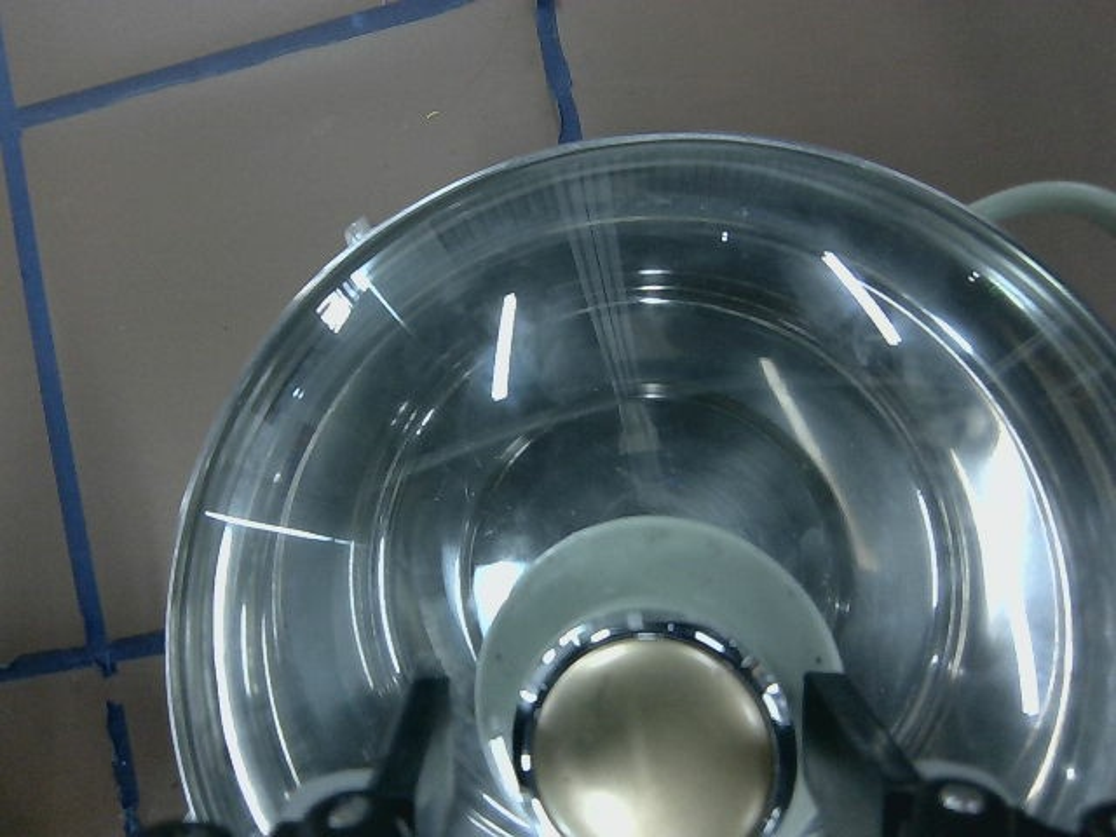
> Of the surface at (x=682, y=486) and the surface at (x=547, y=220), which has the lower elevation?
The surface at (x=682, y=486).
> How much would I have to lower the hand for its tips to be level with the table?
Around 16.3 centimeters.
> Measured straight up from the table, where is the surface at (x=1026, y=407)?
Around 11.7 centimeters.
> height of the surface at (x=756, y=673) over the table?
Around 19.1 centimeters.
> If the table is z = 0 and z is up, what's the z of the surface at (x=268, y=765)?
Around 12.8 centimeters.
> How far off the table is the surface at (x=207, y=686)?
Around 13.3 centimeters.
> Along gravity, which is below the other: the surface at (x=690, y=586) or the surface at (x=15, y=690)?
The surface at (x=15, y=690).
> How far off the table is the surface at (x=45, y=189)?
Around 0.0 centimeters.
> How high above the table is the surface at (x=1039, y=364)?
Around 12.5 centimeters.
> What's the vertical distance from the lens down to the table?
Around 32.4 centimeters.
